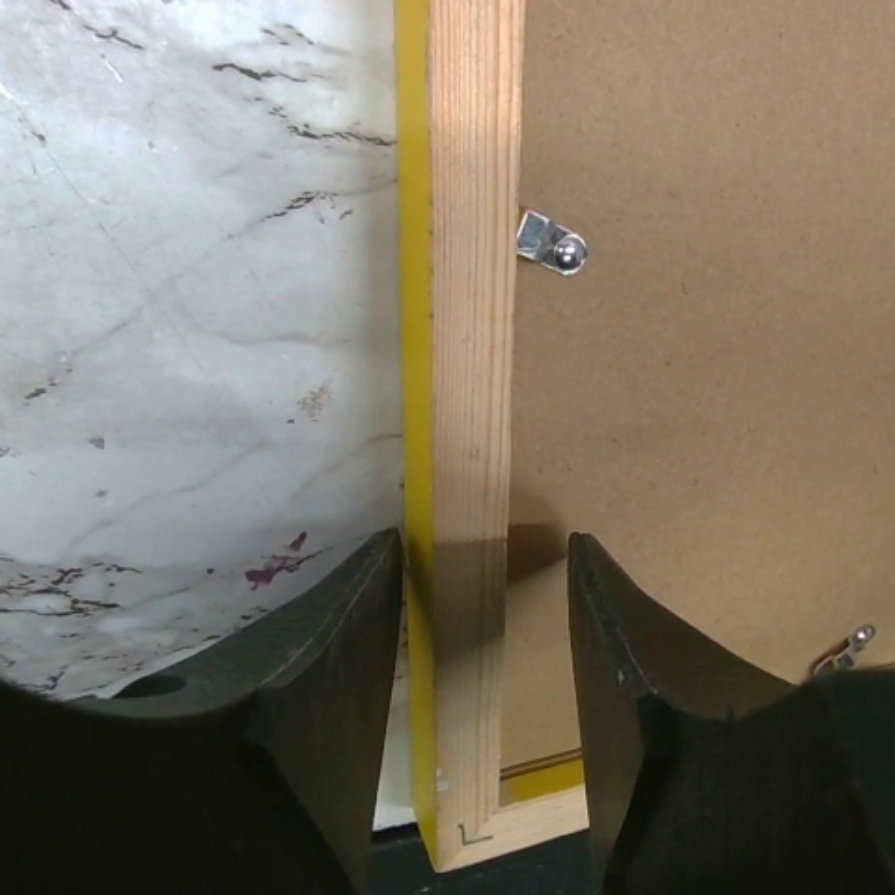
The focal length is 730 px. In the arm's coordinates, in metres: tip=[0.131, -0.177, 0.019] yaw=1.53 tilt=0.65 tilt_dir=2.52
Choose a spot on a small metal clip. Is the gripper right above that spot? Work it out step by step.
Small metal clip: at (545, 243)
Spot straight below the gripper: (484, 549)
Offset right in the picture ≈ 0.015 m
Offset up in the picture ≈ 0.060 m
Picture right, in the arm's axes = (cos(yaw), sin(yaw)) = (cos(1.53), sin(1.53)) = (0.041, 0.999)
Picture up, in the arm's axes = (-sin(yaw), cos(yaw)) = (-0.999, 0.041)
Move = offset right × picture right + offset up × picture up = 0.015 × (0.041, 0.999) + 0.060 × (-0.999, 0.041) = (-0.059, 0.017) m
Goal = tip + move = (0.131, -0.177) + (-0.059, 0.017) = (0.072, -0.160) m
Length of the move = √((-0.059)² + 0.017²) = 0.061 m
Lined up (within 0.02 m)? 0.061 ≥ 0.02, so no
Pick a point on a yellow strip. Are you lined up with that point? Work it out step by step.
Yellow strip: at (418, 605)
Spot straight below the gripper: (484, 549)
Offset right in the picture ≈ -0.014 m
Offset up in the picture ≈ -0.010 m
Picture right, in the arm's axes = (cos(yaw), sin(yaw)) = (cos(1.53), sin(1.53)) = (0.041, 0.999)
Picture up, in the arm's axes = (-sin(yaw), cos(yaw)) = (-0.999, 0.041)
Move = offset right × picture right + offset up × picture up = -0.014 × (0.041, 0.999) + (-0.010) × (-0.999, 0.041) = (0.009, -0.014) m
Goal = tip + move = (0.131, -0.177) + (0.009, -0.014) = (0.140, -0.191) m
Length of the move = √(0.009² + (-0.014)²) = 0.017 m
Lined up (within 0.02 m)? 0.017 < 0.02, so yes
